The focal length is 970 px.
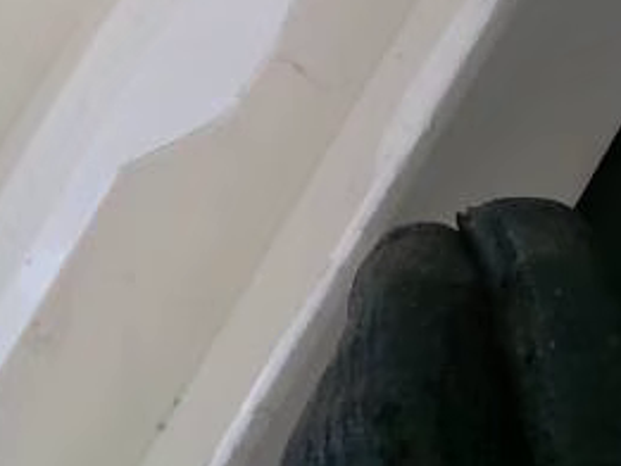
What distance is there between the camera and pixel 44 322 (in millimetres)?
132

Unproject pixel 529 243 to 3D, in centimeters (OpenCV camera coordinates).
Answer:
(1.8, 0.1, 8.0)

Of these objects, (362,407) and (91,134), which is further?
(91,134)

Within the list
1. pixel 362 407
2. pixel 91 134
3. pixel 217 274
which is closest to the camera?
pixel 362 407

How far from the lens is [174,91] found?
178 millimetres

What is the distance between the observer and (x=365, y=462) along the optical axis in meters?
0.062

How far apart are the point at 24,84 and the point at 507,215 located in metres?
0.146

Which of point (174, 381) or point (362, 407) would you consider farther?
point (174, 381)

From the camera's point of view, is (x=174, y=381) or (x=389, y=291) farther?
(x=174, y=381)

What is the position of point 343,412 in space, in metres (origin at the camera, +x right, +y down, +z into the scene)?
(0.002, 0.012, 0.067)

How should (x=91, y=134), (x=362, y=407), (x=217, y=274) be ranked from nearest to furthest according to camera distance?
(x=362, y=407)
(x=217, y=274)
(x=91, y=134)

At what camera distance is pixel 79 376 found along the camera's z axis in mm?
134

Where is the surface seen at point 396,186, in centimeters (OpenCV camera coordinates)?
(0.9, -0.5, 10.0)

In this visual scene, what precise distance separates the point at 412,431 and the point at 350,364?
0.010 meters

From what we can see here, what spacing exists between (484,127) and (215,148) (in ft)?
0.137

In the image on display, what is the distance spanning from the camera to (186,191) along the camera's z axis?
0.432ft

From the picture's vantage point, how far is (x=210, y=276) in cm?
13.5

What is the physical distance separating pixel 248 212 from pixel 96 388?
30mm

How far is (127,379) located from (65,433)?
0.40 inches

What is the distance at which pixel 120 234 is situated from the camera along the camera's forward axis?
0.131 m

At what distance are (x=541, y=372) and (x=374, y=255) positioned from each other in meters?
0.024

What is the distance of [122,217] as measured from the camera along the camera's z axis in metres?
0.131

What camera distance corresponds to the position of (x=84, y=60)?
0.202 m
